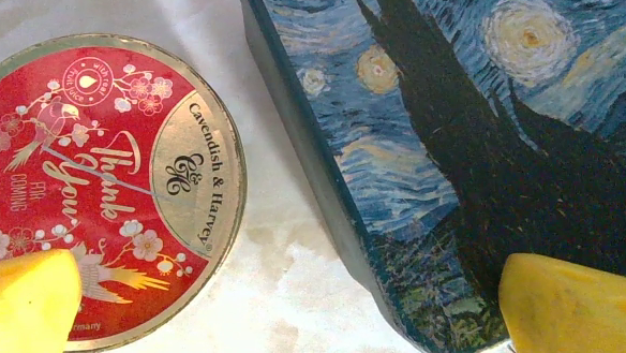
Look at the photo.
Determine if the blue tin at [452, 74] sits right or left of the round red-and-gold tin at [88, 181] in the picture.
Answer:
Right
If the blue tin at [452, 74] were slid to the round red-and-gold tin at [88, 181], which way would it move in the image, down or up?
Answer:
Down
